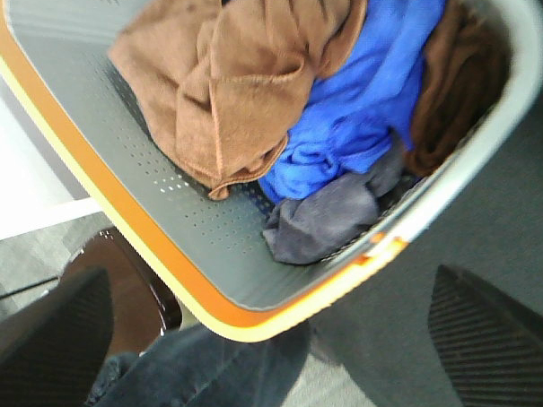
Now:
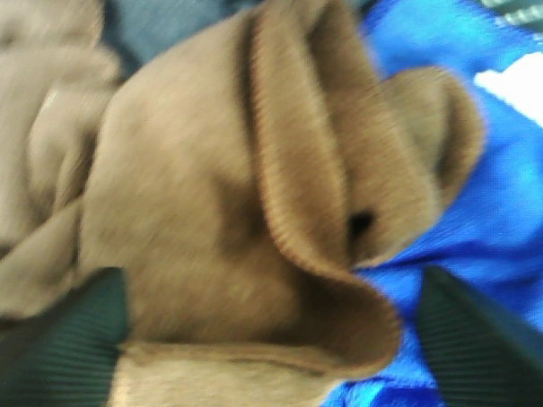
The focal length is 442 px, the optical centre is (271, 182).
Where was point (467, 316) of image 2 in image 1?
on the gripper
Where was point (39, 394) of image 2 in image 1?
on the gripper
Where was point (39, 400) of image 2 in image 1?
on the gripper
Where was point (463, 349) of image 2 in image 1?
on the gripper
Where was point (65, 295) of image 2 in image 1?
on the gripper
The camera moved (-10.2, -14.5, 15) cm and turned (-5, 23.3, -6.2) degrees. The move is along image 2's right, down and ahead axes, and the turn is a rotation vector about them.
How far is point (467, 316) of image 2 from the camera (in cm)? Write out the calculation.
Match in image 1: it moves with the camera, so can't triangulate
Estimated depth ≈ 9.4 cm
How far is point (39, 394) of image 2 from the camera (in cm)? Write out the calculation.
Match in image 1: it moves with the camera, so can't triangulate
Estimated depth ≈ 7.6 cm
